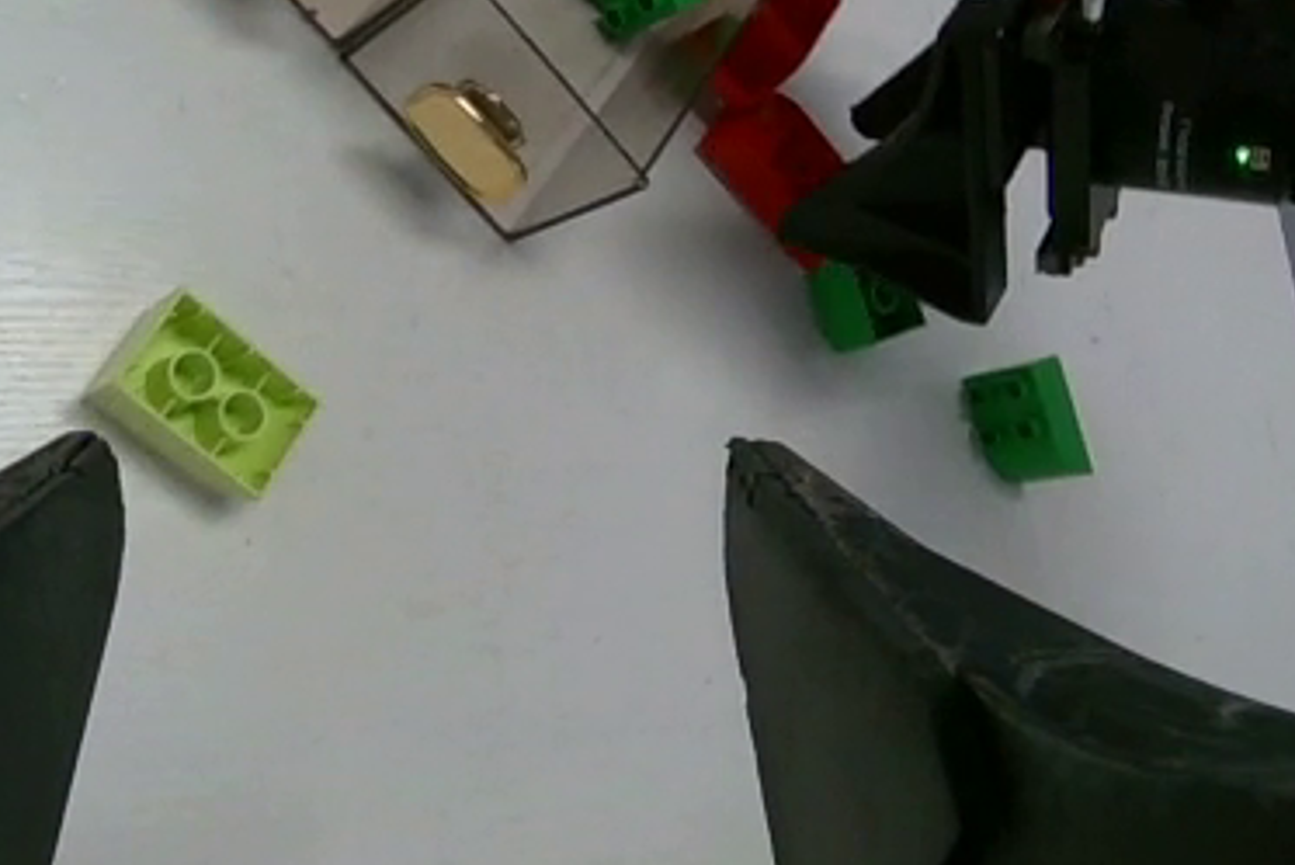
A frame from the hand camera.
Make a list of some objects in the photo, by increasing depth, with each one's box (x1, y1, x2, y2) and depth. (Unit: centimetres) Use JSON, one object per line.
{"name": "green toy block", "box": [87, 292, 319, 497], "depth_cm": 34.7}
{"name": "green toy block", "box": [962, 358, 1094, 483], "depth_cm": 51.6}

